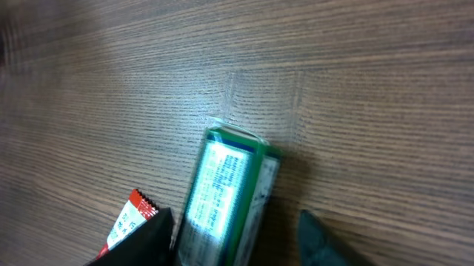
- If someone wrongly assumed the green packet at pixel (238,166) and the red packet at pixel (138,210) were equally far from the camera, would they overestimate or underestimate how big the green packet at pixel (238,166) is compared with the red packet at pixel (138,210)?
= overestimate
- A tool is carried from the red packet at pixel (138,210) straight over to the green packet at pixel (238,166). Does it head left or right in the picture?
= right
- If the red packet at pixel (138,210) gets picked up only if it is not farther from the camera than the green packet at pixel (238,166), does the red packet at pixel (138,210) get picked up?
= no
- For someone standing across from the camera and looking straight back at it, is the red packet at pixel (138,210) to the left or right of the green packet at pixel (238,166)?
= right
